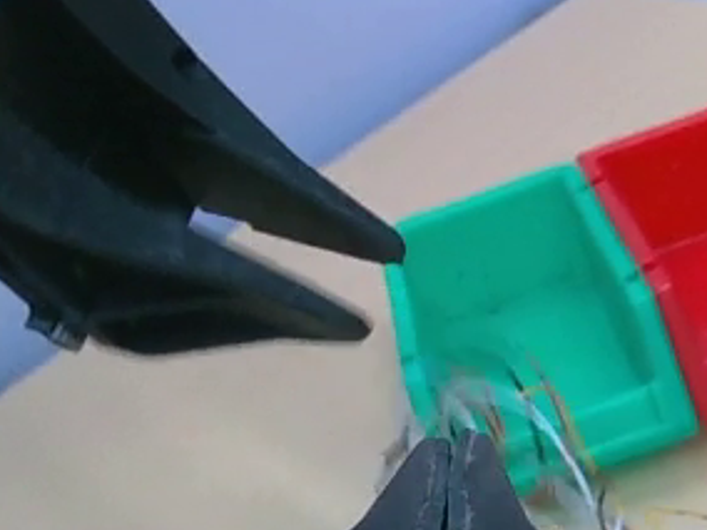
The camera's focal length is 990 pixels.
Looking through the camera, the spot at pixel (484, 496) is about 11.2 centimetres away.
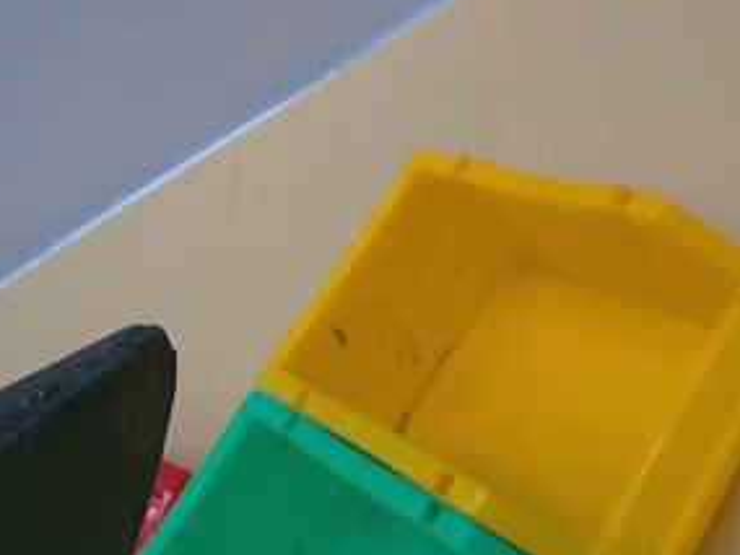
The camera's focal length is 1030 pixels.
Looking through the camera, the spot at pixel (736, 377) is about 31.0 centimetres away.
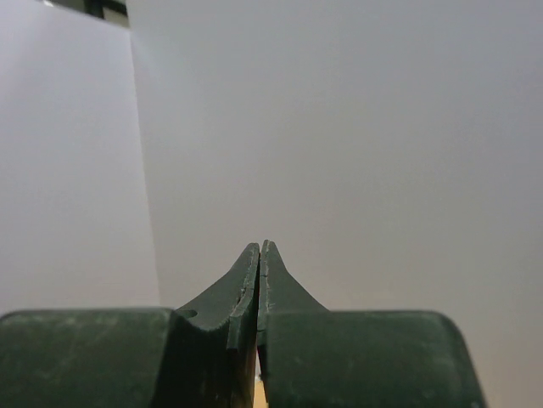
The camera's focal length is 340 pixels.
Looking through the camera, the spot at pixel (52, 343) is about 3.2 centimetres away.
